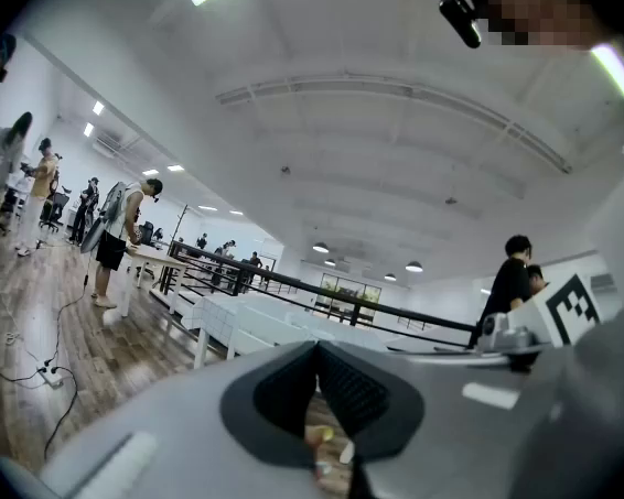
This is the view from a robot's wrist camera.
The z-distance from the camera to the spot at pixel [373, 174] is 3.25 meters.
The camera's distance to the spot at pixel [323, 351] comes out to 0.09 meters.
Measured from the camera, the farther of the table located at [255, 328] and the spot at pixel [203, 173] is the spot at pixel [203, 173].
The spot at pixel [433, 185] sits 2.86 meters from the camera.
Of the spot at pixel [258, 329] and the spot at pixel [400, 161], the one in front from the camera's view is the spot at pixel [258, 329].
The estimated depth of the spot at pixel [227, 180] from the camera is 2.91 meters.
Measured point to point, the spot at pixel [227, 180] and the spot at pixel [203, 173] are 0.55 meters apart.
